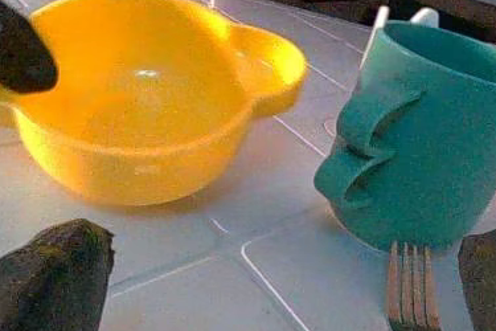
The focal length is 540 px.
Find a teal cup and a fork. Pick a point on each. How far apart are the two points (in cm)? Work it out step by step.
Teal cup: pixel (437, 122), depth ≈ 20.8 cm
Fork: pixel (410, 291), depth ≈ 22.9 cm
Offset in the image plane ≈ 6.9 cm
Depth offset = 22.9 - 20.8 = 2.1 cm
Total distance = √(offset in the image plane² + depth offset²) = √(6.9² + 2.1²) = 7.2 cm
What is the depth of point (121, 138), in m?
0.27
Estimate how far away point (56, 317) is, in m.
0.07
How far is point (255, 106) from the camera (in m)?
0.23
